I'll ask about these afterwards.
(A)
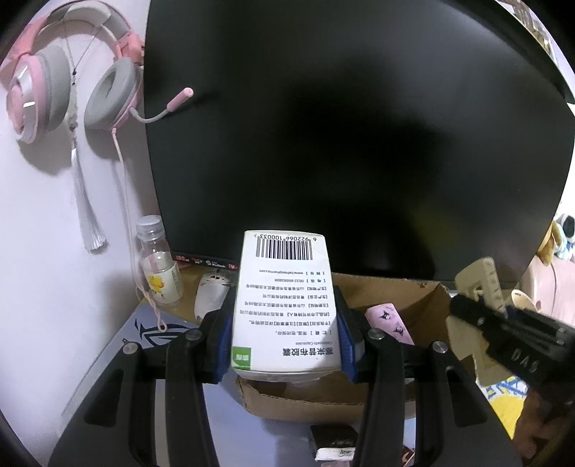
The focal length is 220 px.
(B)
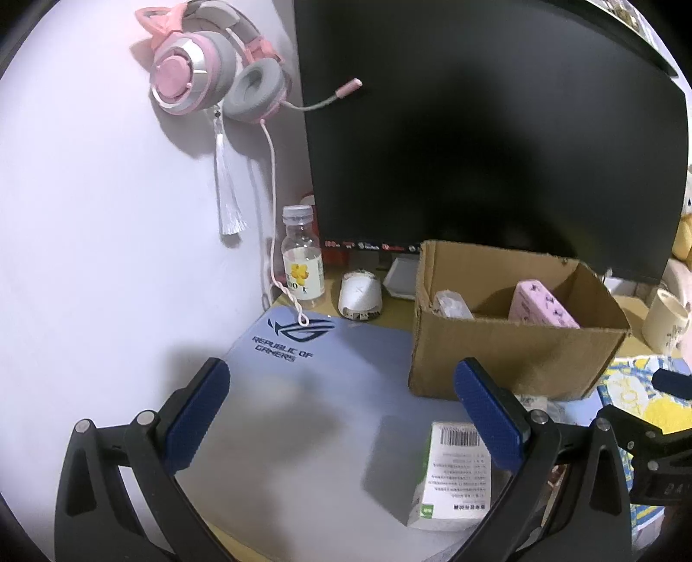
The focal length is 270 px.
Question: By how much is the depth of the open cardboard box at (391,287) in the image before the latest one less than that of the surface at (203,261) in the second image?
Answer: 0.061 m

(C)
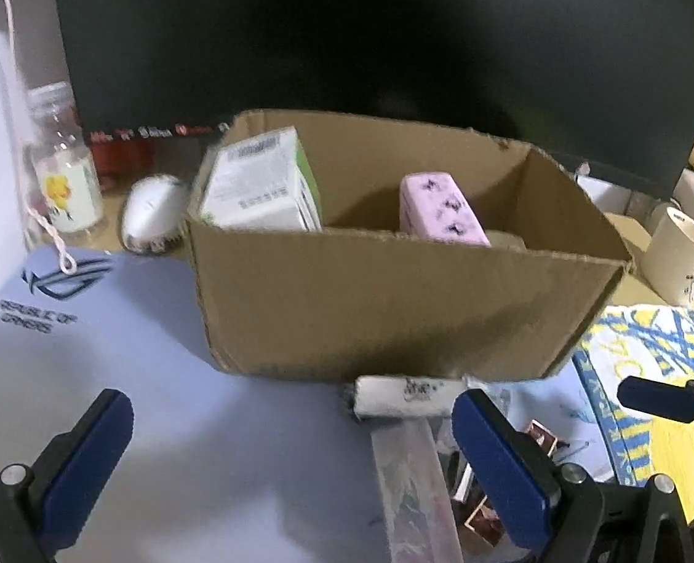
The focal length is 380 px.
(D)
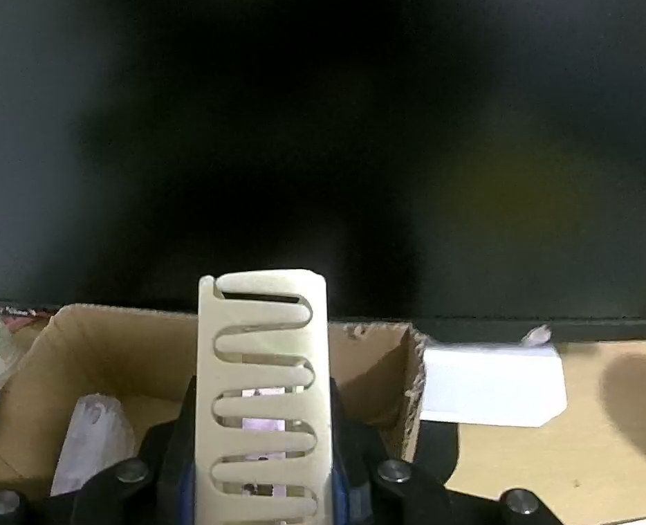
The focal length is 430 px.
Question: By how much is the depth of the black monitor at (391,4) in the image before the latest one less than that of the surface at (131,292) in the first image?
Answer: 0.121 m

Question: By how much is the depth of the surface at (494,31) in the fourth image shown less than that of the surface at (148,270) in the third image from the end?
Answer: 0.103 m

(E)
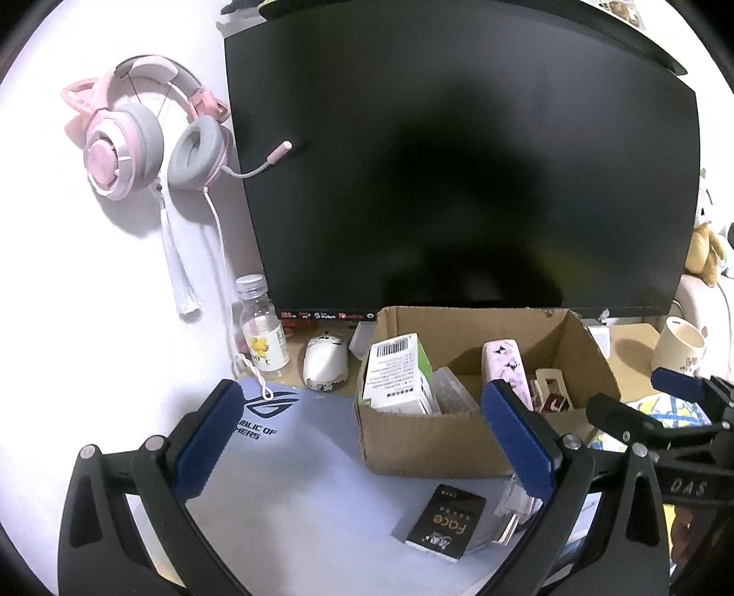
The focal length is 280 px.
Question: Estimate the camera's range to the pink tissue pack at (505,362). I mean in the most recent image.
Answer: ~0.260 m

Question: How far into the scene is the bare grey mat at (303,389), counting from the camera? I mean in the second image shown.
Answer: ~0.259 m

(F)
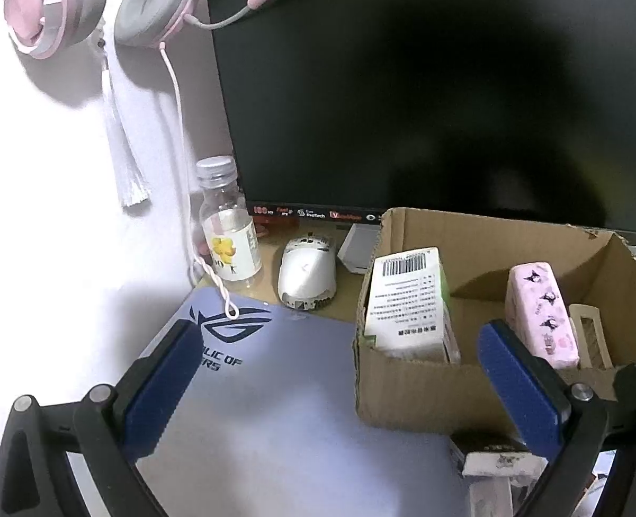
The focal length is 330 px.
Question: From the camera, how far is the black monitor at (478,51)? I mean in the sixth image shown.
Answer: ~0.170 m

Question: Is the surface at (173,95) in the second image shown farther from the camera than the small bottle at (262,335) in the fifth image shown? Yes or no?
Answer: No

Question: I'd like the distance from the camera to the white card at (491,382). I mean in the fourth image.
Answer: ~0.248 m

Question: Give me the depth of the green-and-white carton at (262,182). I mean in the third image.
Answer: ~0.158 m

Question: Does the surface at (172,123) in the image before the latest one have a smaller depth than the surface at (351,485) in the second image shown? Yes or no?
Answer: No

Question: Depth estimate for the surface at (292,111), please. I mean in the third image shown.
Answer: ~0.251 m

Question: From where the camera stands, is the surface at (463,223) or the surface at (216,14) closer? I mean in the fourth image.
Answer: The surface at (216,14)

